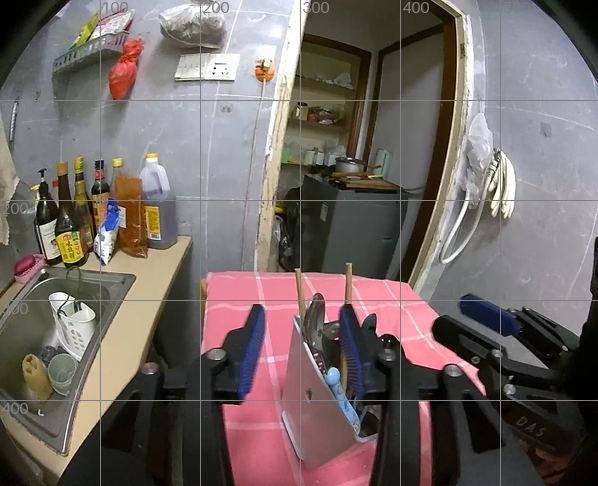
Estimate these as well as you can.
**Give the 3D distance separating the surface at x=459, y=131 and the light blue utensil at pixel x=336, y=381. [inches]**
~38.8 inches

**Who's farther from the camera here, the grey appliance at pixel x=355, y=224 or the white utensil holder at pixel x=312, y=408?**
the grey appliance

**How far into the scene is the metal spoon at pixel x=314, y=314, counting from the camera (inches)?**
~6.0 inches

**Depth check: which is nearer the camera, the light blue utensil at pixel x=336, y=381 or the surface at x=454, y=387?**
the surface at x=454, y=387

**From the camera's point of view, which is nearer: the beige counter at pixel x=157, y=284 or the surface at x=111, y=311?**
the surface at x=111, y=311

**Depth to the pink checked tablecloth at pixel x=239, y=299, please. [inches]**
~15.4 inches

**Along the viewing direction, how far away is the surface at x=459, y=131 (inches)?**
~26.1 inches

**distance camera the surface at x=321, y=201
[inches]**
~48.0 inches

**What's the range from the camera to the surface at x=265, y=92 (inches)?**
~19.7 inches

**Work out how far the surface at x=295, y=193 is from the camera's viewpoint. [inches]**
~63.1 inches

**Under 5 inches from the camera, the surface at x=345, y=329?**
yep

